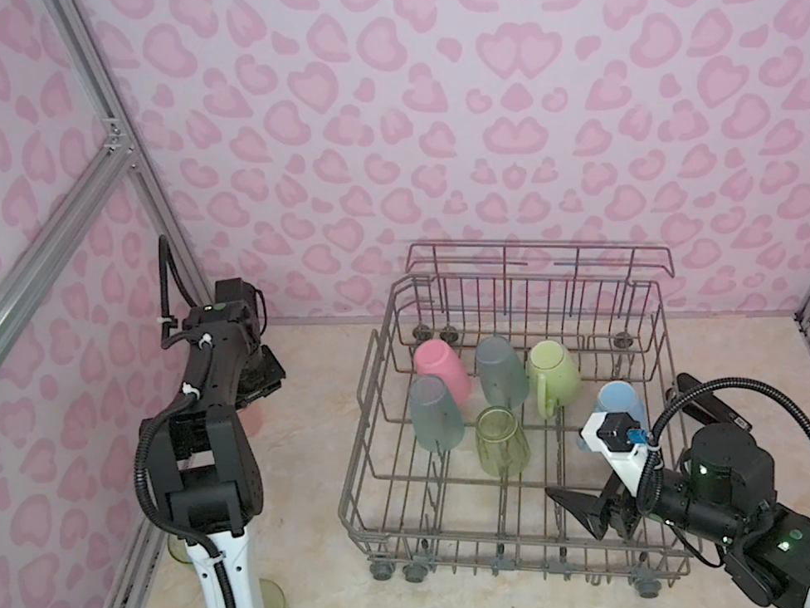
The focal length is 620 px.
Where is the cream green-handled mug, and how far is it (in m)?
(554, 373), 0.970 m
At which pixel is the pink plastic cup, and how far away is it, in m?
(436, 357), 0.982 m
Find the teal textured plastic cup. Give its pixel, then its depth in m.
(504, 380), 1.011 m
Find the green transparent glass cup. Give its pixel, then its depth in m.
(500, 442), 0.909 m
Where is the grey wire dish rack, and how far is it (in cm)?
(484, 375), 101.7 cm
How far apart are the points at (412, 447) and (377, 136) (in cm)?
49.6
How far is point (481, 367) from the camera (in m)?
0.995
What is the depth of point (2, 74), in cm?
73.7
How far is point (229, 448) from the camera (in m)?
0.625
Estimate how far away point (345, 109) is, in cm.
94.4
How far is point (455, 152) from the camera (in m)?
1.005
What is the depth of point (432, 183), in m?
1.042
